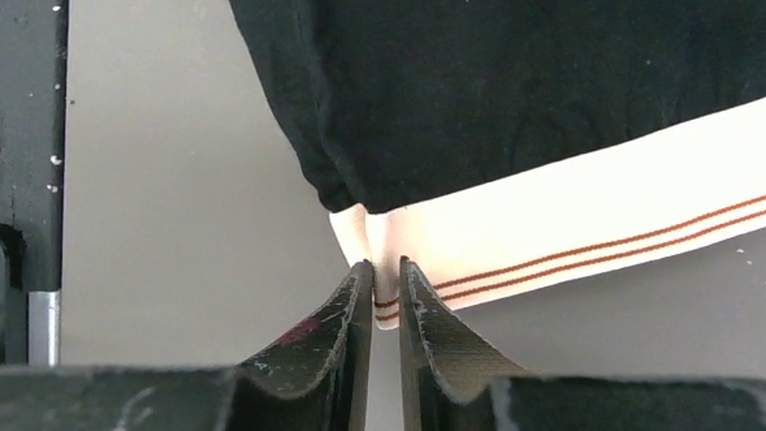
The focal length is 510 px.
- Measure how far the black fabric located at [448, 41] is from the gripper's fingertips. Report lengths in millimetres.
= 75
